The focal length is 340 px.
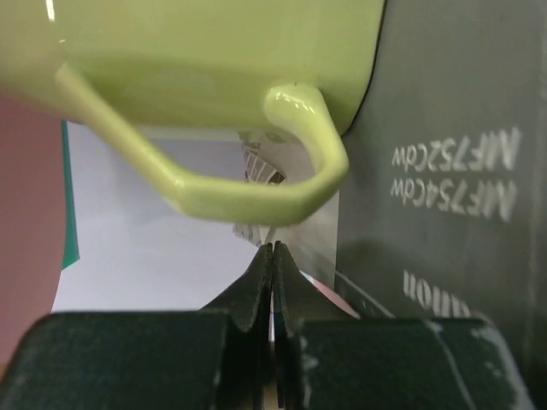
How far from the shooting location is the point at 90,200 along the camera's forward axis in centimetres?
28.5

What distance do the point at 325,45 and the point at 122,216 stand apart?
257 mm

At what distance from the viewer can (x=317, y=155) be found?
0.087 m

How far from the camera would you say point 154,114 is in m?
0.098

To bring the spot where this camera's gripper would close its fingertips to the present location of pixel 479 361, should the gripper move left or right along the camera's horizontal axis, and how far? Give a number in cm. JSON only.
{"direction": "right", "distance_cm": 2.0}

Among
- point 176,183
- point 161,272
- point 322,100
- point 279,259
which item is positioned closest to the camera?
point 176,183

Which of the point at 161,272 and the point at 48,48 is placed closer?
the point at 48,48

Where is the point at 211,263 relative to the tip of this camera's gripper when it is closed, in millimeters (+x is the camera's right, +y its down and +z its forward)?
(-63, 37, 173)

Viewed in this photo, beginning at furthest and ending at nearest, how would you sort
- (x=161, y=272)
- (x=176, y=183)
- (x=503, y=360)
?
(x=161, y=272) → (x=176, y=183) → (x=503, y=360)

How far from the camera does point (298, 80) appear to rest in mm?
96

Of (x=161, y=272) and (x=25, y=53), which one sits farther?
(x=161, y=272)

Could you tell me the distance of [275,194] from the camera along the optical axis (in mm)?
72

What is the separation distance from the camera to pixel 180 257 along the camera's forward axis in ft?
1.035

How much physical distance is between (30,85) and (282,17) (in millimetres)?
68

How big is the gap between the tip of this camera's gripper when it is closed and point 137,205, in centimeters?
19.2

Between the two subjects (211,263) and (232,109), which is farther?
(211,263)

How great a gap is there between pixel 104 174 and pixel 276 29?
247mm

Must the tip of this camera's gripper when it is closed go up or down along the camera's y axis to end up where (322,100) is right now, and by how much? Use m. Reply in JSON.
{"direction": "up", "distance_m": 0.049}

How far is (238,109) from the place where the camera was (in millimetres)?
100

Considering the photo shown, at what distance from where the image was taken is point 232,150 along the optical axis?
0.991 feet

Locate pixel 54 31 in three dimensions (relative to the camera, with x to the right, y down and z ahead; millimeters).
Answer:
(-52, -41, 77)

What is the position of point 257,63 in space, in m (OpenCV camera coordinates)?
(-0.006, -0.039, 0.090)

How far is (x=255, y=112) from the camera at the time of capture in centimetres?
10.1

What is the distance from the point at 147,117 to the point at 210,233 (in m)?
0.224

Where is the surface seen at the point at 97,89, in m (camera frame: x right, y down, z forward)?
(-0.047, -0.031, 0.087)

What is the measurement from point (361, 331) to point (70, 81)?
0.087 m

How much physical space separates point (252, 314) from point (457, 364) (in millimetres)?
48
